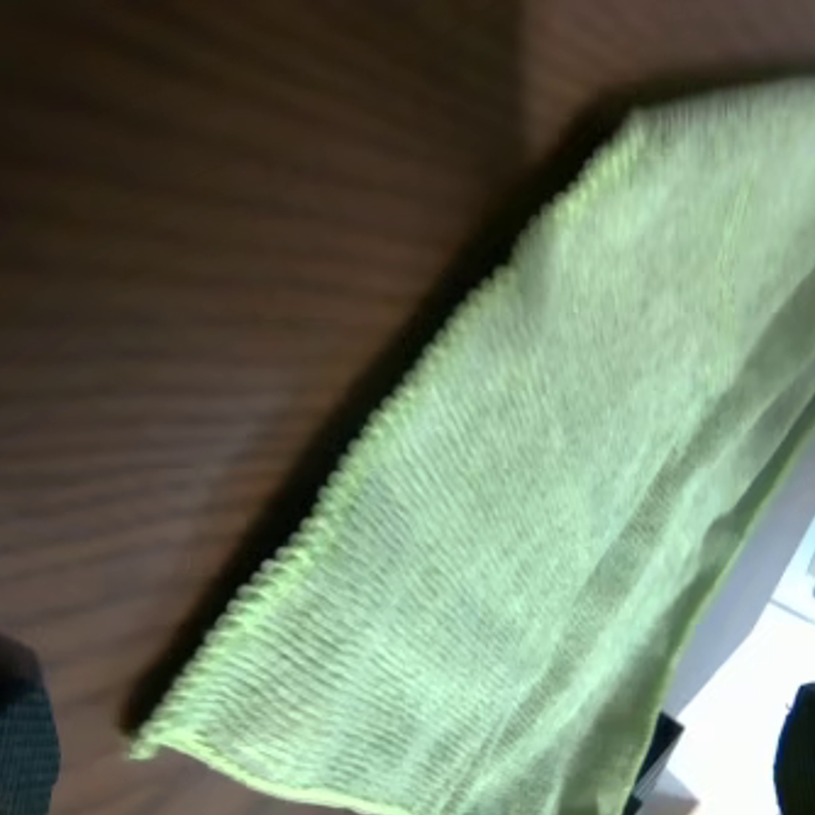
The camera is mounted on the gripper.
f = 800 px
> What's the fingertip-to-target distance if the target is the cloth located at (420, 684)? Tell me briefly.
About 3.6 inches straight-line.
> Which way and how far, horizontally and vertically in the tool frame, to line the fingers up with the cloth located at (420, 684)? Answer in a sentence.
Move 0.1 inches right and 2.3 inches down.
